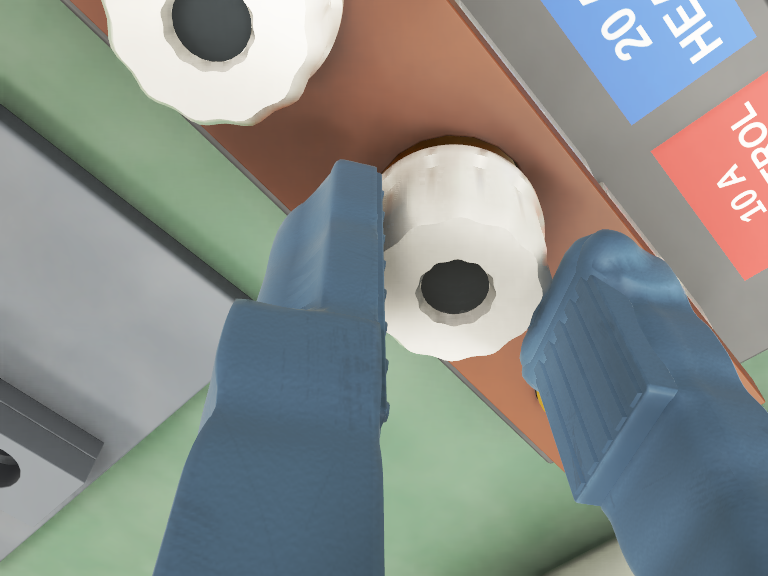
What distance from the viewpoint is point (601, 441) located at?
118 mm

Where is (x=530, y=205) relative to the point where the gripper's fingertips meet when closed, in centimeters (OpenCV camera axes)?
(3.4, -0.7, 0.0)

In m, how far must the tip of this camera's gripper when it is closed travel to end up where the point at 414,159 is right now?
0.019

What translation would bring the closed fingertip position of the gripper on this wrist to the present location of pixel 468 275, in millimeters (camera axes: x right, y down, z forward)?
(20, 8, -7)

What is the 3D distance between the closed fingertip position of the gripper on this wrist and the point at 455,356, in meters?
0.031

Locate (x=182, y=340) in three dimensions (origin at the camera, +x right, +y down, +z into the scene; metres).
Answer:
(-0.072, 0.019, 0.259)

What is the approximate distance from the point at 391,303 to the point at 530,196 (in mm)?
38

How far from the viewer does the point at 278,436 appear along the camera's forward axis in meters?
0.076

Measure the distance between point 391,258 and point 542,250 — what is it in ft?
0.095

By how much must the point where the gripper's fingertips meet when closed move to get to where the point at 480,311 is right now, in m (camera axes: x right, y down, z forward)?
(0.023, 0.015, -0.004)

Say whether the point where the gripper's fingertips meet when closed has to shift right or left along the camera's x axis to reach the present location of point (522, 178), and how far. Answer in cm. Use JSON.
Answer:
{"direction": "right", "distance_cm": 3.3}

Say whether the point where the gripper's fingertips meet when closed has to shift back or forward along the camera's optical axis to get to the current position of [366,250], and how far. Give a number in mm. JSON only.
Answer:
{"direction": "back", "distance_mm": 37}

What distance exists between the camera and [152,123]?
0.737 feet

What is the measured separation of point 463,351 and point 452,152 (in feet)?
0.135

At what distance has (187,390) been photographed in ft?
0.892

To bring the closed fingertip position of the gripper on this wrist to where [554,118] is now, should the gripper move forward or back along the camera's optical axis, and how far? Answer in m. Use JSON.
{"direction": "forward", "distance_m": 0.048}

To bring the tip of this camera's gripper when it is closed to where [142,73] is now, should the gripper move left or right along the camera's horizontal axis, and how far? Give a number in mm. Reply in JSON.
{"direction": "left", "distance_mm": 38}

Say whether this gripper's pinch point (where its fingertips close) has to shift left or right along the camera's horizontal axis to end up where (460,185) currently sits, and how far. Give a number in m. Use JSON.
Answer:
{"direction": "right", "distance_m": 0.018}

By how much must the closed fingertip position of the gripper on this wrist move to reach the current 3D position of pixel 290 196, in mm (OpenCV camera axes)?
(-18, -11, 20)

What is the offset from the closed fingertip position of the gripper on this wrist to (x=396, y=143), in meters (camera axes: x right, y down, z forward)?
(0.006, -0.022, 0.011)
